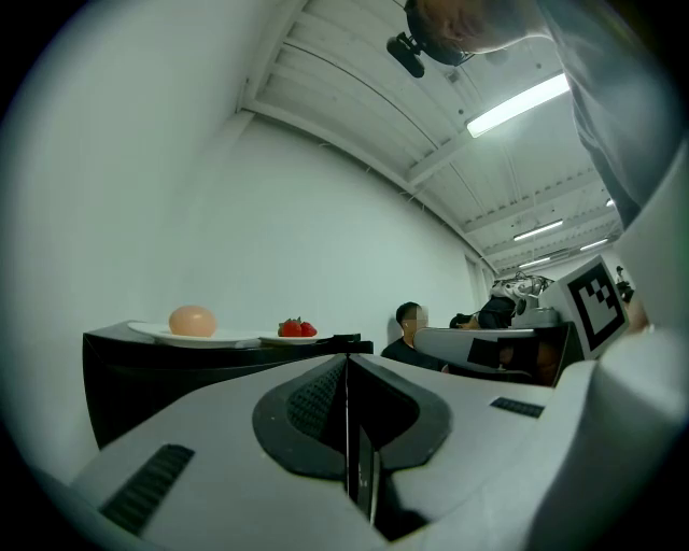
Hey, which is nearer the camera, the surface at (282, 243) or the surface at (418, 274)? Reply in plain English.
That would be the surface at (282, 243).

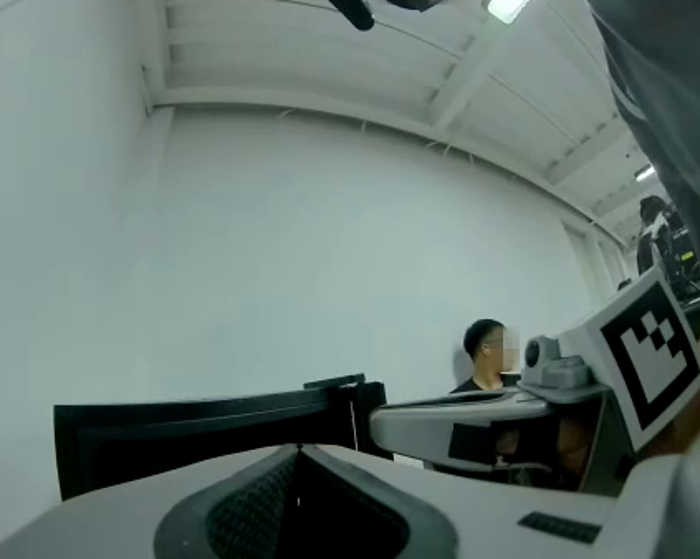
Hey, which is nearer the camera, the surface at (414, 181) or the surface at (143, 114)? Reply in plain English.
That would be the surface at (143, 114).

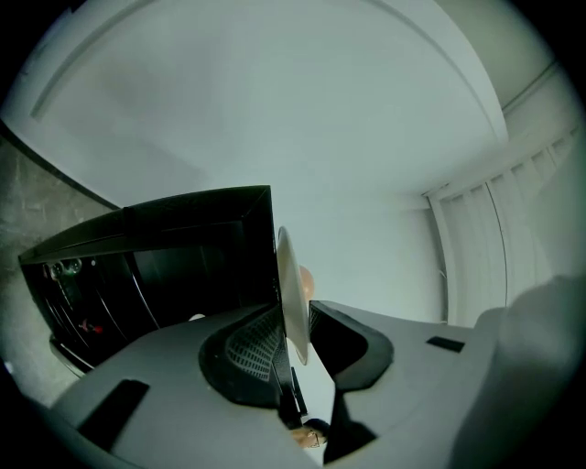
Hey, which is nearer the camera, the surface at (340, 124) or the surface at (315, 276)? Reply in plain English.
That would be the surface at (340, 124).

